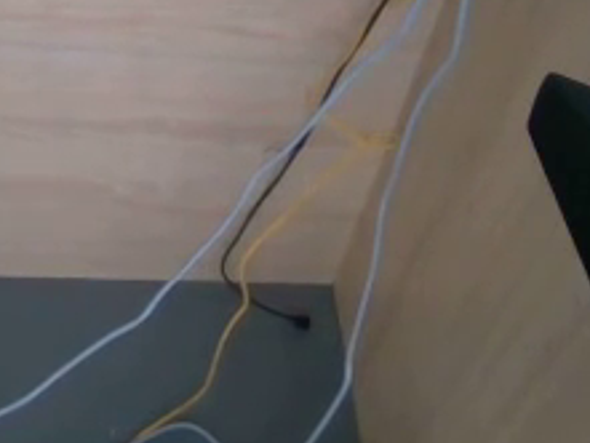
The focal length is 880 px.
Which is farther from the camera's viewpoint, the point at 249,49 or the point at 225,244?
the point at 225,244

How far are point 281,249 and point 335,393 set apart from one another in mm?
198

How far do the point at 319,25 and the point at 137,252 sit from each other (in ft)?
1.426

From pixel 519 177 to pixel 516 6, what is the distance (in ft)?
0.485

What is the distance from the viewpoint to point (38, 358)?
45.74 inches

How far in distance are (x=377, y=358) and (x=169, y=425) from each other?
0.273 meters

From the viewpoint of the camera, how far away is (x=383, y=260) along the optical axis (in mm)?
1122

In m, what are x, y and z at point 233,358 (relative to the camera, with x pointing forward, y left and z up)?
(1.218, 0.090, -0.184)

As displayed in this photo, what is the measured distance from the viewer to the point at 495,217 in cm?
85.1

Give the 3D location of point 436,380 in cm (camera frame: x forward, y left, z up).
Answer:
(97.8, -13.6, -16.2)

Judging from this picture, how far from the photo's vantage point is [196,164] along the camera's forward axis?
3.586 ft

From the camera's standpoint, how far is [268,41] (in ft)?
3.146

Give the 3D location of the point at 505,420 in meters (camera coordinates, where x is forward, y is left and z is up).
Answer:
(0.840, -0.174, -0.171)

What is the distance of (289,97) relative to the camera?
1026 mm

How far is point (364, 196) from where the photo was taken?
1170 mm

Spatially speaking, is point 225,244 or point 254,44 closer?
point 254,44

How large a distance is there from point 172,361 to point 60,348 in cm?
15.0

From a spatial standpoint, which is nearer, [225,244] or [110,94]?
[110,94]

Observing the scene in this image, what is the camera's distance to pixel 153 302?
48.80 inches

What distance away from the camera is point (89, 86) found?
3.196 ft

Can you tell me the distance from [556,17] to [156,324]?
0.690m
